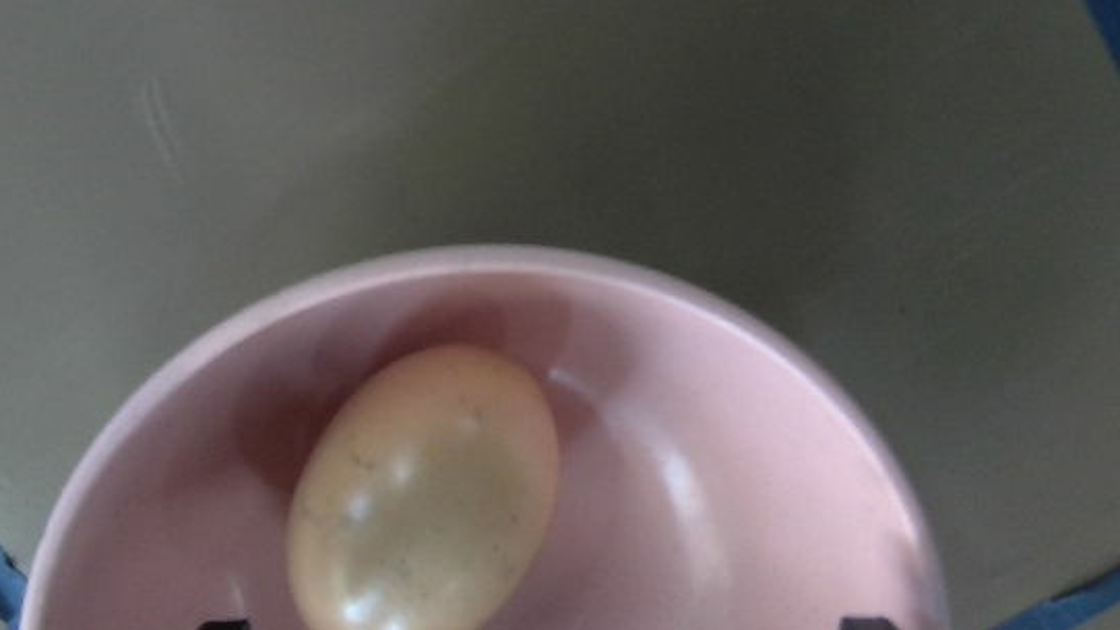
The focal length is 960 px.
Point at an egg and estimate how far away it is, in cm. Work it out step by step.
Location: (424, 496)
Endpoints: (312, 451), (532, 561)
Size in the image = sqrt((532 - 312)**2 + (561 - 451)**2) = 246 px
Actual size ~ 4.2 cm
Distance from the camera = focal length * actual size / size in the image = 960 * 4.2 / 246 = 16.4 cm
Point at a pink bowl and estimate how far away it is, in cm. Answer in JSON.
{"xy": [736, 513], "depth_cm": 17.0}
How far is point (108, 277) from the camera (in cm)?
18.0
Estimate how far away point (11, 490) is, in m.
0.19
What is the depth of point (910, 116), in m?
0.18
